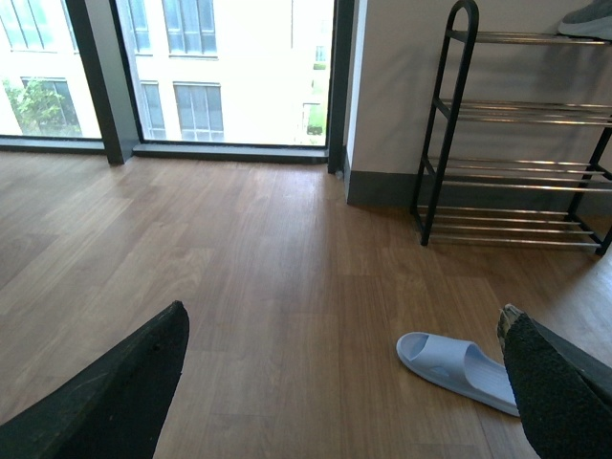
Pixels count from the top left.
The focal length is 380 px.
> Tell me the distance from the camera to the point at (x=111, y=331). Report lengths in inches. Leave out the unit.
30
> Is the point at (x=328, y=438) more distant from the camera than 18 in?
yep
> Is the camera more than 70 in away from the point at (x=518, y=233)?
nope
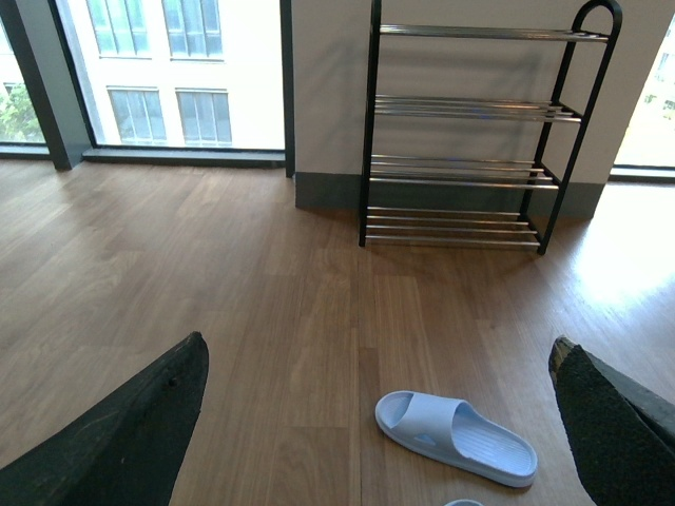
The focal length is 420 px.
> Tell me the distance from the camera to the point at (x=316, y=464). Report lengths in inches. Leave out the unit.
24
> Is the point at (x=555, y=268) more distant from the camera than 87 in?
nope
> Is the camera more than 13 in away from the point at (x=218, y=339)?
yep
